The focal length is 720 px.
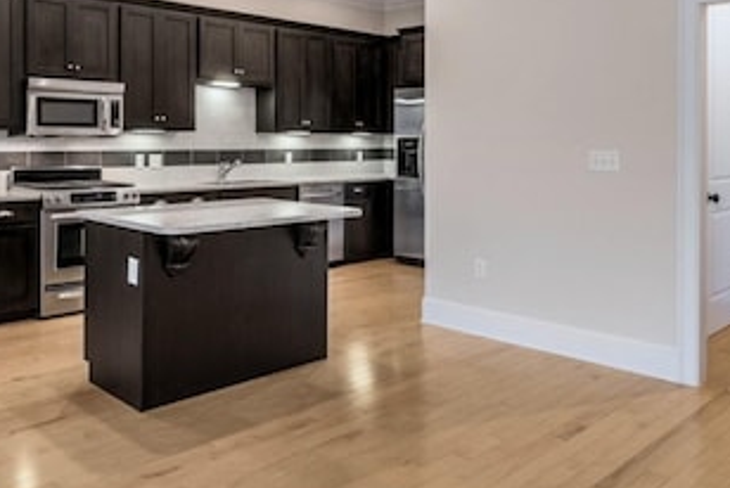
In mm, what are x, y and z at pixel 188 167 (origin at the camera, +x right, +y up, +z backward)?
(-1682, 737, -6687)

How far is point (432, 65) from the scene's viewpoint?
16.7 feet

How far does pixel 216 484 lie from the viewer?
2832 mm

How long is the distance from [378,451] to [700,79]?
2568 millimetres

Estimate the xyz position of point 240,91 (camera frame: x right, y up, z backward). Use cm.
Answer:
(-126, 154, -703)

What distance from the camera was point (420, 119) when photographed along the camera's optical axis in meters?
7.43

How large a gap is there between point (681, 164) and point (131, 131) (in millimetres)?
4195

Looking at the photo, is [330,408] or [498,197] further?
[498,197]

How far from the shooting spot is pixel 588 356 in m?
4.51

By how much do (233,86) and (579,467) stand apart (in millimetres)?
4953

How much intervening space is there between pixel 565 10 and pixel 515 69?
0.47 metres

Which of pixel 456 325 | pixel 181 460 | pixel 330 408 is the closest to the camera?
pixel 181 460

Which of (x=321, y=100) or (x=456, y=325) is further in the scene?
(x=321, y=100)

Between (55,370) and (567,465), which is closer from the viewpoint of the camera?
(567,465)

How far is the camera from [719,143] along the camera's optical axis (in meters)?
5.16

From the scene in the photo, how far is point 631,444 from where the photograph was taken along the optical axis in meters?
3.38

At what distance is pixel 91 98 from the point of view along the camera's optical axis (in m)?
5.47

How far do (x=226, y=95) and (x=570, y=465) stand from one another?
195 inches

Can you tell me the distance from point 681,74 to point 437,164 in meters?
1.69

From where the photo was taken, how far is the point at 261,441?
3212mm

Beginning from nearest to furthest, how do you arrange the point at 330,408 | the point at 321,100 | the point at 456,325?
the point at 330,408 → the point at 456,325 → the point at 321,100

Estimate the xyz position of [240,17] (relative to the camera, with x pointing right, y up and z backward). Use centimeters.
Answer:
(-118, 213, -651)

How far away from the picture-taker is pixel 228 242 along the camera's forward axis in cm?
374
